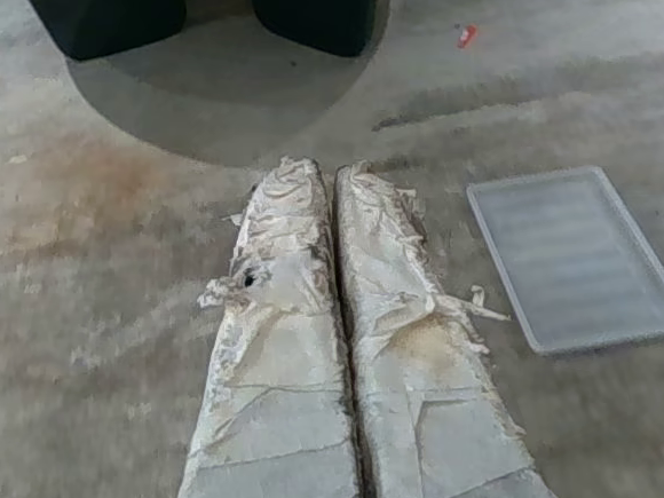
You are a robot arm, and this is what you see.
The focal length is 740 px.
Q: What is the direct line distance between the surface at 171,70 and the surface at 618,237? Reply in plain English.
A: 78.2 cm or so.
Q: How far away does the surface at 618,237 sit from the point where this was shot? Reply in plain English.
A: 96.4 cm, roughly.
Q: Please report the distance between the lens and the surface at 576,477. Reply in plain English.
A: Looks like 76.5 cm.
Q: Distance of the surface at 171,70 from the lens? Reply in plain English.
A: I'd say 129.3 cm.
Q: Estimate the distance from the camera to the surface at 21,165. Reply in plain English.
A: Depth: 115.2 cm.
